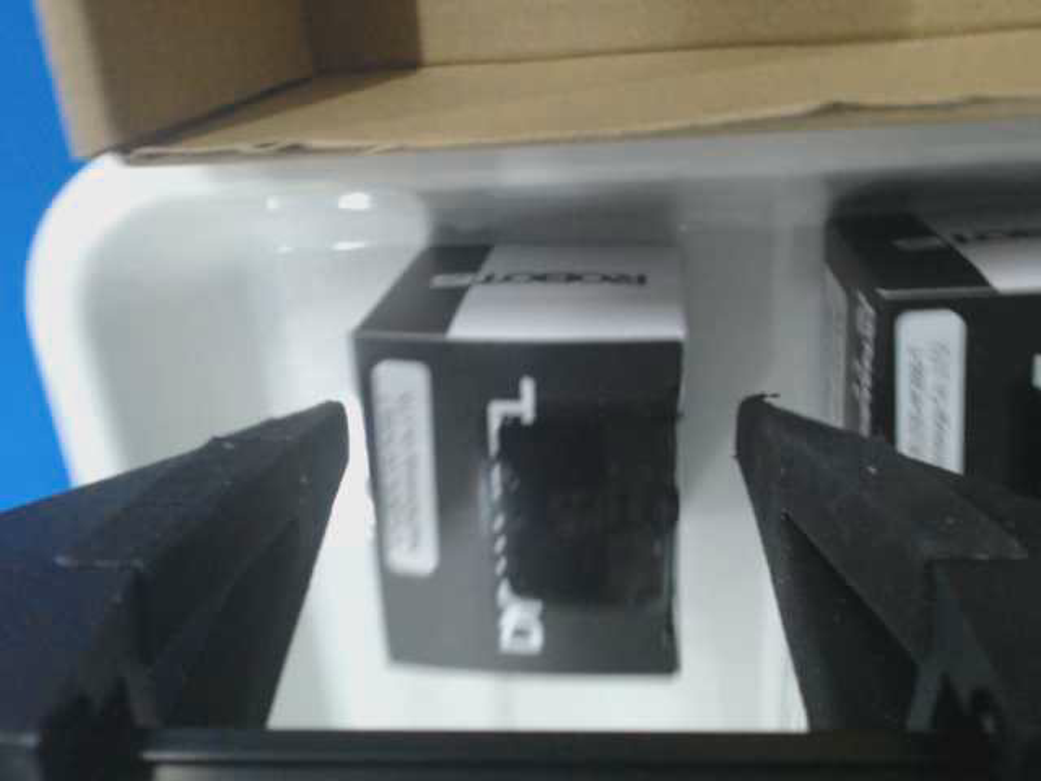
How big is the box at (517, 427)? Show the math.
True size ≈ 7.1 cm
Endpoints: (515, 669), (519, 246)
Size in pixels = √((519 − 515)² + (669 − 246)²) = 423 px
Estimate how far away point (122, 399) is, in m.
0.182
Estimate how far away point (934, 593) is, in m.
0.093
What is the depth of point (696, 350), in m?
0.198
